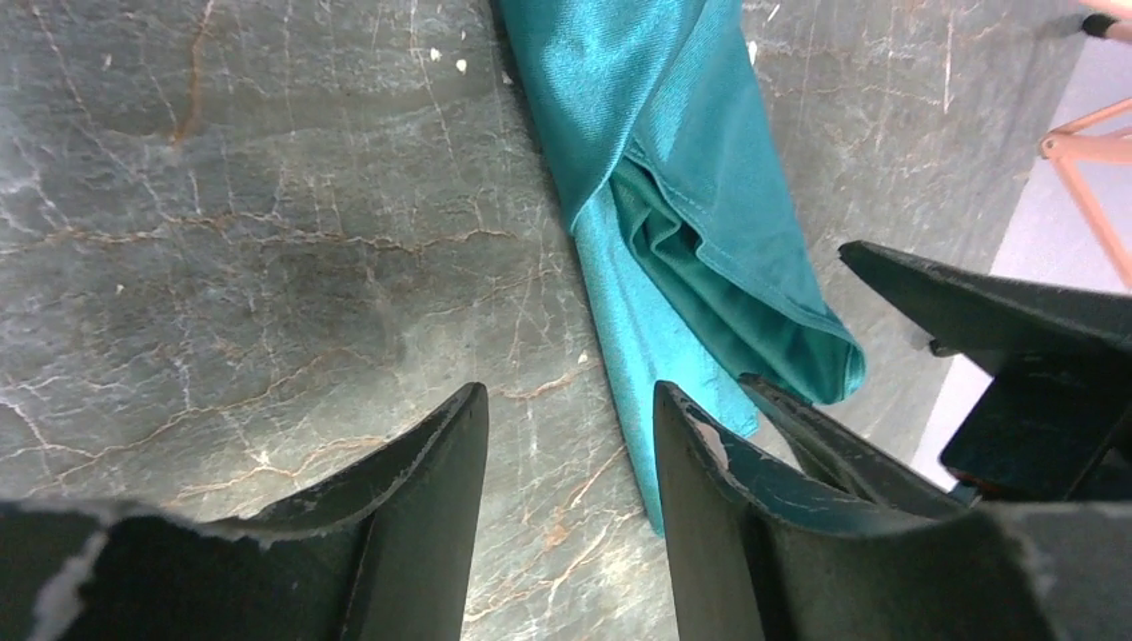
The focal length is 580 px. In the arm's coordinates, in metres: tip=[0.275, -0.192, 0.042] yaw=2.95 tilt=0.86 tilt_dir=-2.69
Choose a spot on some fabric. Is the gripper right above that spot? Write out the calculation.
Fabric: pixel (713, 313)
Spot straight below the gripper: (488, 351)
Offset right in the picture ~ 0.095 m
Offset up in the picture ~ -0.010 m (measured parallel to the ground, though from here the point appears above the landing spot)
Picture right, in the arm's axes = (cos(yaw), sin(yaw)) = (cos(2.95), sin(2.95)) = (-0.982, 0.190)
Picture up, in the arm's axes = (-sin(yaw), cos(yaw)) = (-0.190, -0.982)
Move = offset right * picture right + offset up * picture up = 0.095 * (-0.982, 0.190) + (-0.010) * (-0.190, -0.982) = (-0.091, 0.028) m
Target = tip + move = (0.275, -0.192) + (-0.091, 0.028) = (0.184, -0.164) m
Distance to move = sqrt((-0.091)**2 + 0.028**2) = 0.095 m
Lined up (within 0.02 m)? 0.095 >= 0.02, so no
